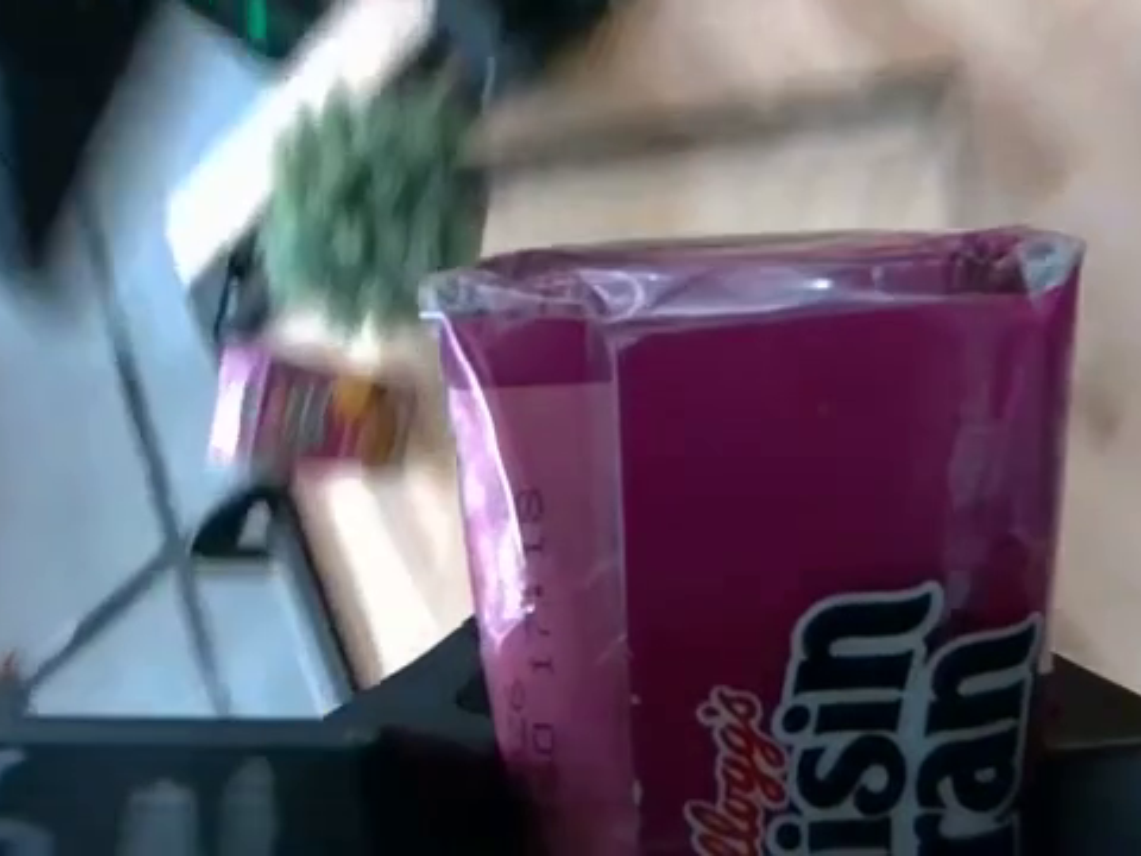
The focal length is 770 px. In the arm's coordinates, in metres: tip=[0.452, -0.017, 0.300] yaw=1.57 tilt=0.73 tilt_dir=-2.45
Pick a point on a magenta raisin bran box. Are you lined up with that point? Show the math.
Magenta raisin bran box: pixel (799, 524)
Where the gripper would land if lowered vertically: (989, 574)
Offset right in the picture ≈ 0.029 m (as if seen from straight overhead; perspective puts the point's pixel left of the landing spot)
Offset up in the picture ≈ 0.002 m
Picture right, in the arm's axes = (cos(yaw), sin(yaw)) = (cos(1.57), sin(1.57)) = (0.001, 1.000)
Picture up, in the arm's axes = (-sin(yaw), cos(yaw)) = (-1.000, 0.001)
Move = offset right * picture right + offset up * picture up = 0.029 * (0.001, 1.000) + 0.002 * (-1.000, 0.001) = (-0.002, 0.029) m
Goal = tip + move = (0.452, -0.017) + (-0.002, 0.029) = (0.450, 0.012) m
Distance to move = sqrt((-0.002)^2 + 0.029^2) = 0.029 m
Lined up (within 0.02 m)? 0.029 >= 0.02, so no
